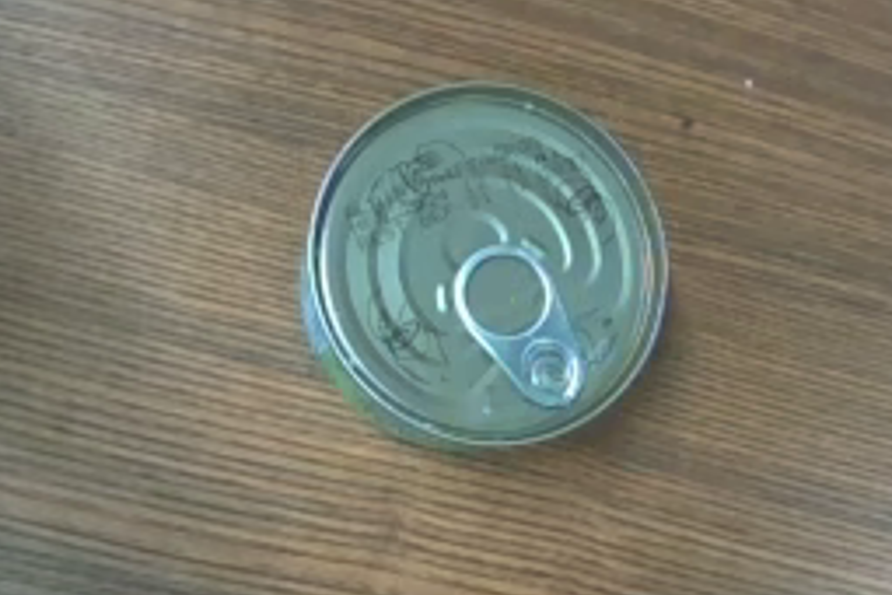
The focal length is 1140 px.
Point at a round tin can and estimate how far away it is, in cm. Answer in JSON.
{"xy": [487, 267], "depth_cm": 23.4}
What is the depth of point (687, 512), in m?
0.270
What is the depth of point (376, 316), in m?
0.230
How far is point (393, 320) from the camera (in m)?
0.231
